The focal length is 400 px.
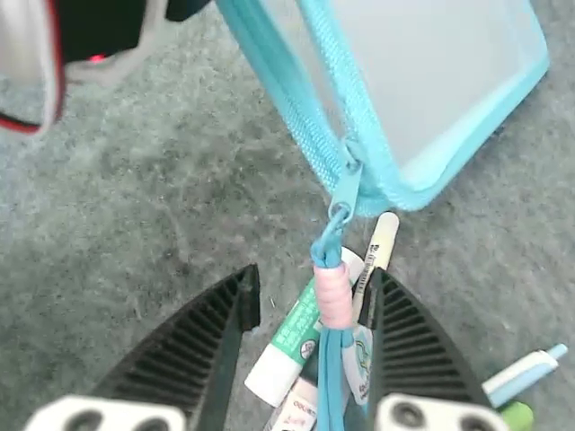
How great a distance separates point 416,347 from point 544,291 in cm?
17.5

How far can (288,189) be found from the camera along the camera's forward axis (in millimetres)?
222

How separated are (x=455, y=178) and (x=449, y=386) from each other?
17.8 cm

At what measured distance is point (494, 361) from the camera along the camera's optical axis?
217mm

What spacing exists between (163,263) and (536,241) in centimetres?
20.9

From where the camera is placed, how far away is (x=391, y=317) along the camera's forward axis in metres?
0.108

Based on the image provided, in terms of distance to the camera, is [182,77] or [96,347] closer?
[96,347]

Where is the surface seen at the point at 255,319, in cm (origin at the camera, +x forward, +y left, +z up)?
(12.7, 1.3, -3.3)

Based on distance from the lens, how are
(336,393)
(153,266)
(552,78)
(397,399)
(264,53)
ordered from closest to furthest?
1. (397,399)
2. (264,53)
3. (336,393)
4. (153,266)
5. (552,78)

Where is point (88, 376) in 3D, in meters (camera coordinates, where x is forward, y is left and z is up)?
(0.190, 0.097, -0.075)

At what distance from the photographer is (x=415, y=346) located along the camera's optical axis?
0.096 m

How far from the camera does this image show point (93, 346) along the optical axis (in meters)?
0.193

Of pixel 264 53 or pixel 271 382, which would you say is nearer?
pixel 264 53

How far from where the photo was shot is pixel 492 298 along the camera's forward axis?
22.4 cm

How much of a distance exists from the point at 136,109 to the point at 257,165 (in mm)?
72

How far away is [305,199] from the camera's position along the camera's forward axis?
0.730ft

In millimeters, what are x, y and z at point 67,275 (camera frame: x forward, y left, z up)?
(199, 111, -29)

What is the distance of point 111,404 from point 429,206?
0.645 feet

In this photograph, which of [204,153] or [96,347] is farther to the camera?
[204,153]

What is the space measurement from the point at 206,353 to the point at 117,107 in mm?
172

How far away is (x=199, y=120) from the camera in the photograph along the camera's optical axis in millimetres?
224

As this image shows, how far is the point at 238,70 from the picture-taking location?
0.765ft

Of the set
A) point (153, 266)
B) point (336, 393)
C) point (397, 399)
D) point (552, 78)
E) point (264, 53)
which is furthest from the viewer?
point (552, 78)
